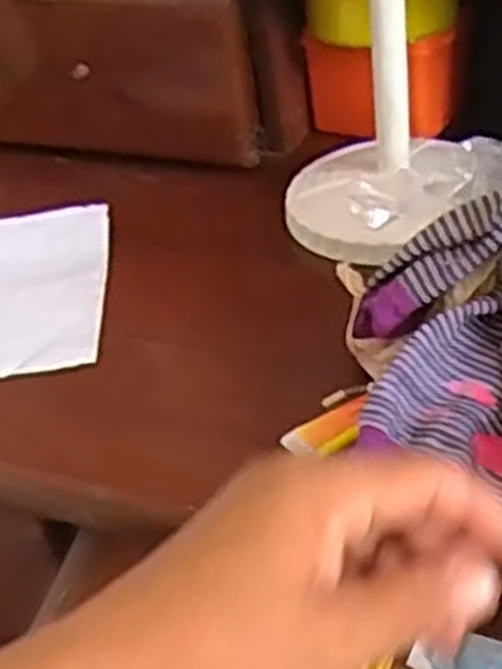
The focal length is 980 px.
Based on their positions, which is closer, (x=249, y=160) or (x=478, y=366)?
(x=478, y=366)

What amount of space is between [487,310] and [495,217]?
0.037 metres

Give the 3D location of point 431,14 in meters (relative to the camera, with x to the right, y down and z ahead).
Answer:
(0.101, -0.178, 0.565)

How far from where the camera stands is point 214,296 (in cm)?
52.0

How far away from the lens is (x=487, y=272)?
15.91 inches

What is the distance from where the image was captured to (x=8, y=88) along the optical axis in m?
0.724

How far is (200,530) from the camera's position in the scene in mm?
270

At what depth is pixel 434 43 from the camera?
0.573m

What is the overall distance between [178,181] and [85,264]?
93 mm

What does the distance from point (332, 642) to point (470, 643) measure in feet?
0.821

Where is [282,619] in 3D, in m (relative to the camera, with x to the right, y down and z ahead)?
(0.008, 0.075, 0.253)

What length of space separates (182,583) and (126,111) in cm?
40.8

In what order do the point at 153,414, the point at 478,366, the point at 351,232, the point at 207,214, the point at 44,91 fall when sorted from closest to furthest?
the point at 478,366 → the point at 153,414 → the point at 351,232 → the point at 207,214 → the point at 44,91

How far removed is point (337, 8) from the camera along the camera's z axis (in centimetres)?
58.3

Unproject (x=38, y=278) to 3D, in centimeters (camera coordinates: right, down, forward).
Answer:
(-11.5, -3.0, 54.5)

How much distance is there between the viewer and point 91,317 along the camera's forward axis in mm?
512

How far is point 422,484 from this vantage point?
277 mm

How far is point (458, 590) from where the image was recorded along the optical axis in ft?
0.892

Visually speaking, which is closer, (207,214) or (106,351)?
(106,351)

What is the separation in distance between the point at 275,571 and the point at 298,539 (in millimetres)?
11

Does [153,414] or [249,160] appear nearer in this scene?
[153,414]

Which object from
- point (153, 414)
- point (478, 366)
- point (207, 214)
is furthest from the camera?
point (207, 214)

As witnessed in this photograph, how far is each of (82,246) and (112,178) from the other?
0.257ft
